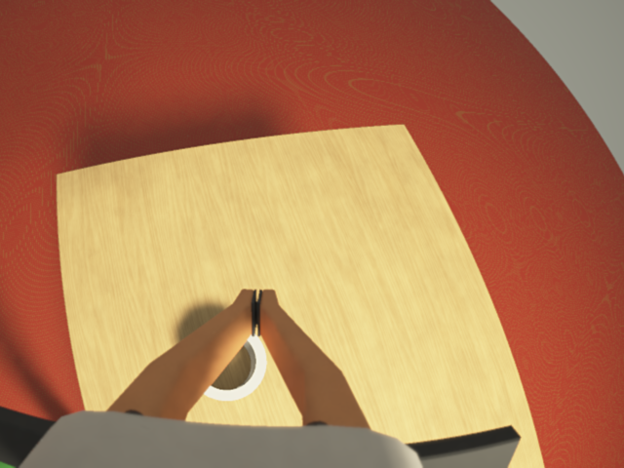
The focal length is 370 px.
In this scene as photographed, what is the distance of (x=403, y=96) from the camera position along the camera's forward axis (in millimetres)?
2202

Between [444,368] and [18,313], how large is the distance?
1433 mm

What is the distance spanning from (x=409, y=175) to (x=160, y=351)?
0.555 m

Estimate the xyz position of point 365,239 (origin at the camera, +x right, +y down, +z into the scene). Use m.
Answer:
(0.090, 0.009, 0.617)

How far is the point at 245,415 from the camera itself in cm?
44.4

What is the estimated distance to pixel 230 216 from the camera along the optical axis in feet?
1.846

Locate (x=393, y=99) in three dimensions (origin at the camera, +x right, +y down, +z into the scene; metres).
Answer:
(0.520, -0.833, 2.151)

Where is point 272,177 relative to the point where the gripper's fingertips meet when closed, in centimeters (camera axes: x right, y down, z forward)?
(-4.2, -12.9, 44.8)

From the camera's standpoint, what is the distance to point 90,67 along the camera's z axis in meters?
1.630

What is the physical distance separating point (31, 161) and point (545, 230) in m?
2.968

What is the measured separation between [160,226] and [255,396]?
28.7 cm

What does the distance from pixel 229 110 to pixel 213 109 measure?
0.277ft

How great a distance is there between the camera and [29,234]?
119.1 centimetres

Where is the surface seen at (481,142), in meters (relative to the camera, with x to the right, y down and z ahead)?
(1.153, -0.609, 2.251)

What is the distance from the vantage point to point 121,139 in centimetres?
150.0

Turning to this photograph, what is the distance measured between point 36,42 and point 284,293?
237.7cm

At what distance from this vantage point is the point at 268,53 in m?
2.029

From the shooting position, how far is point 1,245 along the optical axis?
3.702ft

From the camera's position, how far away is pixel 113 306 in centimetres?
45.1
